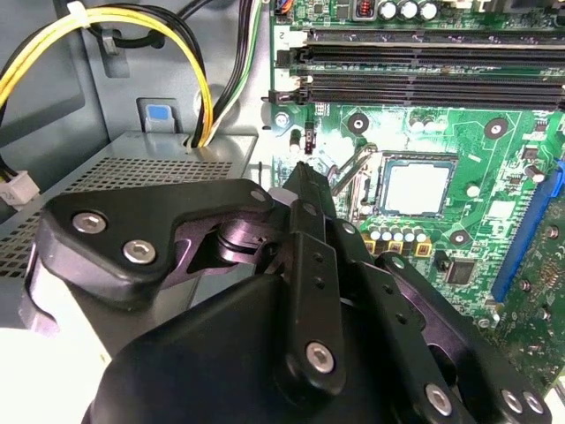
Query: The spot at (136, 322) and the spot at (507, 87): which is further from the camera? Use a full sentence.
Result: Depth comparison of the spot at (136, 322) and the spot at (507, 87): the farther is the spot at (507, 87).
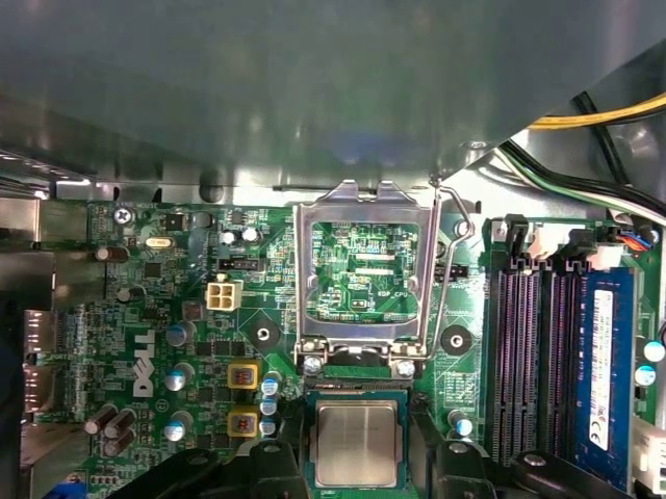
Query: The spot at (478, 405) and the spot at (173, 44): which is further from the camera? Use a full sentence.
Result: Depth comparison of the spot at (478, 405) and the spot at (173, 44): the farther is the spot at (478, 405).
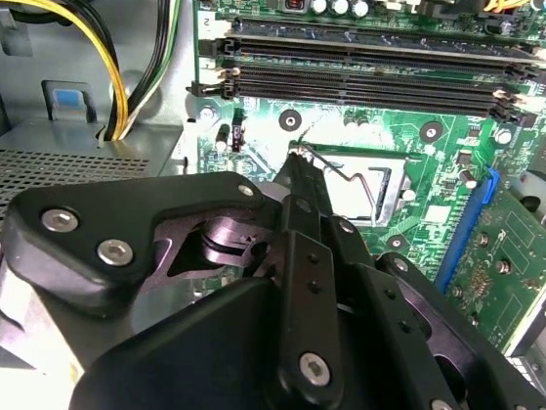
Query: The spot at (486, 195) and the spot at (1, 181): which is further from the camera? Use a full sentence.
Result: Depth comparison of the spot at (486, 195) and the spot at (1, 181): the farther is the spot at (486, 195).
